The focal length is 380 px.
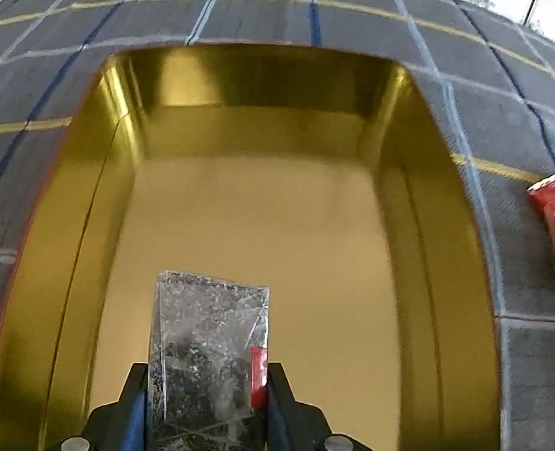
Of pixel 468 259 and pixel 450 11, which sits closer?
pixel 468 259

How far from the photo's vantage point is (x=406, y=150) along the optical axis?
0.697 ft

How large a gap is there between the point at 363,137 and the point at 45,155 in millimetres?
206

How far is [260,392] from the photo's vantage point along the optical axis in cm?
10.1

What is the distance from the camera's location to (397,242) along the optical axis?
0.637 feet

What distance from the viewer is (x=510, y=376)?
0.16 m

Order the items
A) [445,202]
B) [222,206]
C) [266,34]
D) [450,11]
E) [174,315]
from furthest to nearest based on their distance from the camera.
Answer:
[450,11], [266,34], [222,206], [445,202], [174,315]

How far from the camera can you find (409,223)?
20.1 centimetres

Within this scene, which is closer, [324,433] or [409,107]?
[324,433]

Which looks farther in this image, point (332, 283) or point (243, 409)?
point (332, 283)

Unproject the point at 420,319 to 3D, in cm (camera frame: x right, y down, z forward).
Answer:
(7.0, 4.2, 17.0)

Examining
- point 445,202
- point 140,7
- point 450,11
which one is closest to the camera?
point 445,202

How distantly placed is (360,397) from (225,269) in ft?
0.28

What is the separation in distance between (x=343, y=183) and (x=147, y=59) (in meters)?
0.13

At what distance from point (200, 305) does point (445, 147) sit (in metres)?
0.13

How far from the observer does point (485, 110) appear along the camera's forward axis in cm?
27.4

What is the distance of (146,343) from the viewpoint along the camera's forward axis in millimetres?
155

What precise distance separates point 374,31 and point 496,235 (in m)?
0.23

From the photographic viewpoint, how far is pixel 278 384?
9.9 centimetres

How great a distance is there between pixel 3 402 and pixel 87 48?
305mm

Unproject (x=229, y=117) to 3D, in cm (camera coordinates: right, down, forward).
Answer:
(-2.8, -6.8, 23.2)

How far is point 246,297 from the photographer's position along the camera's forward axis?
113 mm

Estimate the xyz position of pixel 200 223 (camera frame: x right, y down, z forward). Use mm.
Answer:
(-39, -1, 191)
